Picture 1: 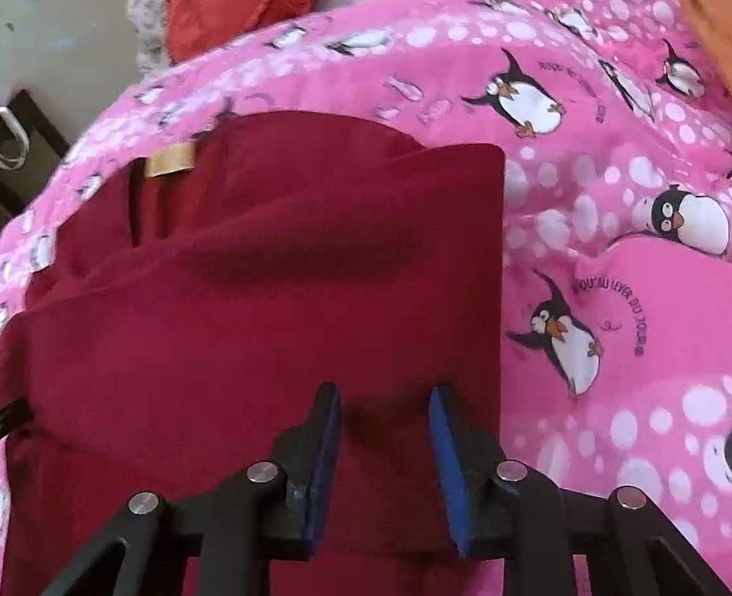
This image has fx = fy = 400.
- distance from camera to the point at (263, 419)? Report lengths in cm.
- The point at (263, 419) appears at a camera distance of 14.4 centimetres.
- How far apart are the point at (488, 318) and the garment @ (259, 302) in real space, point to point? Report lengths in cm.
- distance from the point at (488, 318) to the garment @ (259, 302) is roughly 9.2 centimetres
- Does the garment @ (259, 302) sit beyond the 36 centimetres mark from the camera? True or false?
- False
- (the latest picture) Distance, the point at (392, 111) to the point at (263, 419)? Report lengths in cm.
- The real-world distance between the point at (392, 111) and the point at (263, 419) is approximately 16.9 centimetres.
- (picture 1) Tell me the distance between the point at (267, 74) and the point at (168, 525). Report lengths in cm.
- The Euclidean distance from the point at (267, 74) to the point at (168, 525) measures 27.6 centimetres.
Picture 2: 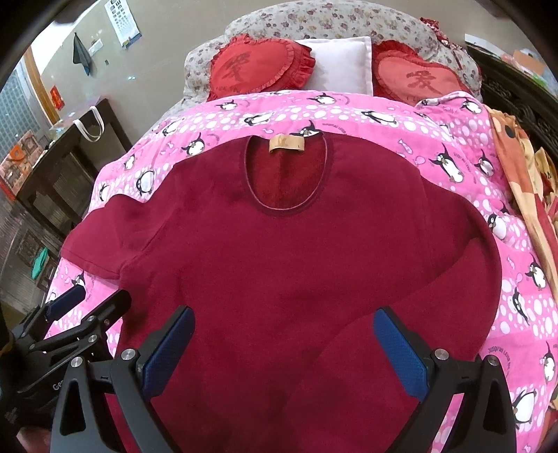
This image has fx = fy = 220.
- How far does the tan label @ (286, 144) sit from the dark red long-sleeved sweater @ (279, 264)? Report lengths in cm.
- Between the dark red long-sleeved sweater @ (279, 264) and the tan label @ (286, 144), the distance is 13.7 centimetres.
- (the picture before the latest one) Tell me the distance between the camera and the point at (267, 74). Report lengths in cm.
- Relative to the camera, the point at (267, 74) sits at a depth of 24.6 centimetres.
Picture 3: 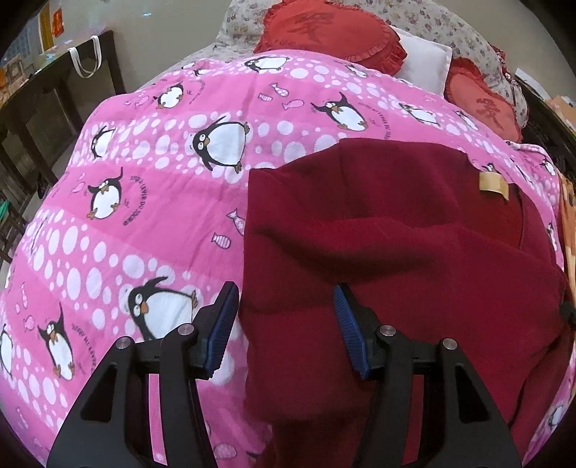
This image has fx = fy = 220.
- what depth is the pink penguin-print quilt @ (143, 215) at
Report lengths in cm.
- The scene depth at the pink penguin-print quilt @ (143, 215) is 14.3 centimetres.
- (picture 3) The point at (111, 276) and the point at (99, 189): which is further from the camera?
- Measured from the camera, the farther of the point at (111, 276) and the point at (99, 189) is the point at (99, 189).
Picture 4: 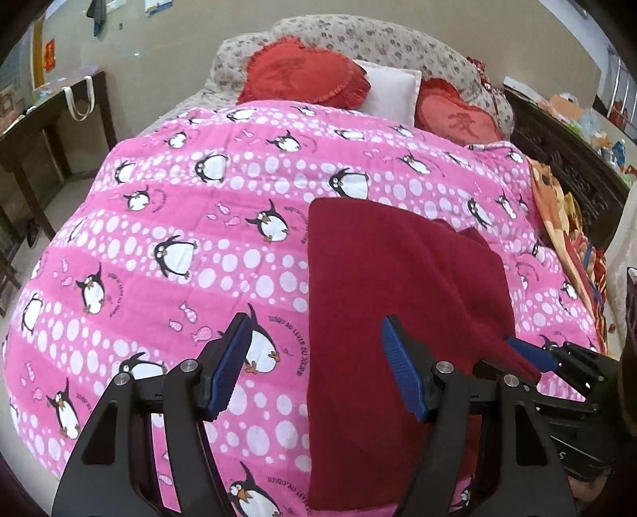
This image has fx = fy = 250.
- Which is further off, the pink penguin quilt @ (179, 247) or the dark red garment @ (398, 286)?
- Seen from the camera, of the pink penguin quilt @ (179, 247) and the dark red garment @ (398, 286) the further one is the pink penguin quilt.
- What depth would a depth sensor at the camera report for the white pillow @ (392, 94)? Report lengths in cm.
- The white pillow @ (392, 94) has a depth from the camera of 64.0 centimetres.
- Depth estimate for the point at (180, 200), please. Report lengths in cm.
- The camera sees the point at (180, 200) at a depth of 27.2 centimetres.
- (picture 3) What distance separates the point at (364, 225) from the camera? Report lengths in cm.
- In camera coordinates, the point at (364, 225) has a depth of 12.4 centimetres.
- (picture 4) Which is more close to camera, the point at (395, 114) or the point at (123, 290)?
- Comparing the point at (395, 114) with the point at (123, 290), the nearer to the camera is the point at (123, 290).
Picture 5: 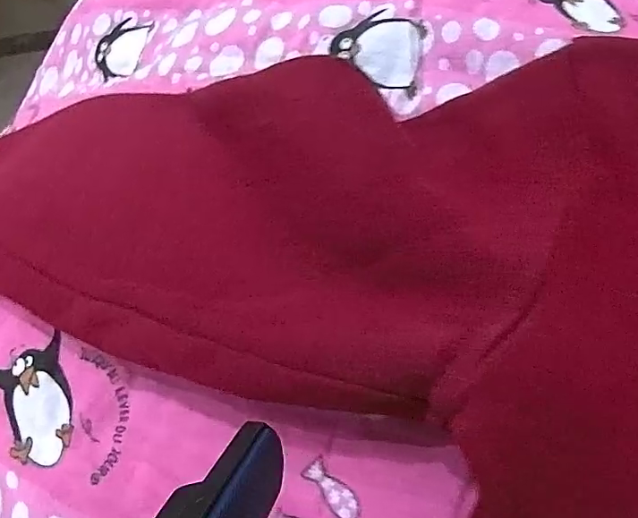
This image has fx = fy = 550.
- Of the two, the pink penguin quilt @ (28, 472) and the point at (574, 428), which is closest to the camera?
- The nearer to the camera, of the pink penguin quilt @ (28, 472) and the point at (574, 428), is the point at (574, 428).
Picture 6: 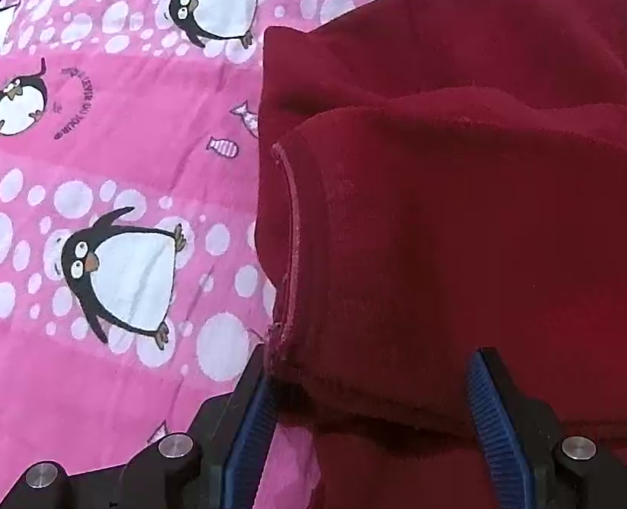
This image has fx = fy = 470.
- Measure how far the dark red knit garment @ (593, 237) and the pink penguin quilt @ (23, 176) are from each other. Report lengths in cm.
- The distance of the dark red knit garment @ (593, 237) from the pink penguin quilt @ (23, 176) is about 22.7 centimetres.
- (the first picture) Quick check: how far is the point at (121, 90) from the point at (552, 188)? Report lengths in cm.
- As the crow flies, the point at (121, 90) to the point at (552, 188) is 165.6 centimetres.
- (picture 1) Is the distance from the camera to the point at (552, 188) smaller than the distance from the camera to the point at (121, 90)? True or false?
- True
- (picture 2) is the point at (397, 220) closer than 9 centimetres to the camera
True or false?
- False
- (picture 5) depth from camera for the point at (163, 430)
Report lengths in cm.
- The distance from the camera to the point at (163, 430) is 18.9 centimetres.
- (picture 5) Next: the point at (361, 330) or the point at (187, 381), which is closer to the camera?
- Looking at the point at (361, 330) and the point at (187, 381), the camera sits closer to the point at (361, 330).
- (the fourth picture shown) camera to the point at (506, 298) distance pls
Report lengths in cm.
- Relative to the camera, the point at (506, 298) sits at a depth of 17.0 centimetres.
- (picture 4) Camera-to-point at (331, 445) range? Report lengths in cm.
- The depth of the point at (331, 445) is 12.2 centimetres.
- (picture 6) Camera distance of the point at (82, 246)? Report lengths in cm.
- In camera coordinates, the point at (82, 246) has a depth of 16.8 centimetres.
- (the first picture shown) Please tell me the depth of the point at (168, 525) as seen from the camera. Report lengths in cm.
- The point at (168, 525) lies at roughly 6.4 centimetres from the camera.
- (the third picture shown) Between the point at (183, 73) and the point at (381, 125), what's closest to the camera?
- When the point at (183, 73) and the point at (381, 125) are compared by distance to the camera, the closer is the point at (381, 125).
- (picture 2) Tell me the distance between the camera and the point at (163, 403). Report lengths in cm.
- The point at (163, 403) has a depth from the camera of 14.8 centimetres.
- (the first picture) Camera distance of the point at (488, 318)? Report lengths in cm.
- From the lens, the point at (488, 318) is about 13.3 centimetres away.
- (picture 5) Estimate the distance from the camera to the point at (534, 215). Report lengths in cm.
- From where the picture was taken, the point at (534, 215) is about 19.4 centimetres away.
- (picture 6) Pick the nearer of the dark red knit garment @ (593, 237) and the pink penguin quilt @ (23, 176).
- Of the two, the dark red knit garment @ (593, 237) and the pink penguin quilt @ (23, 176), the one nearest the camera is the dark red knit garment.
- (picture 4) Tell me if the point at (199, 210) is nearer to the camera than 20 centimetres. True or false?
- False
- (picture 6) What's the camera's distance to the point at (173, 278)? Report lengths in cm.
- Seen from the camera, the point at (173, 278) lies at a depth of 16.6 centimetres.
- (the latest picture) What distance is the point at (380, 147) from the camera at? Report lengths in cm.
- The depth of the point at (380, 147) is 13.3 centimetres.
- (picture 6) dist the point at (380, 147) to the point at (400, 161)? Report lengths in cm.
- The vector from the point at (380, 147) to the point at (400, 161) has a length of 0.7 centimetres.
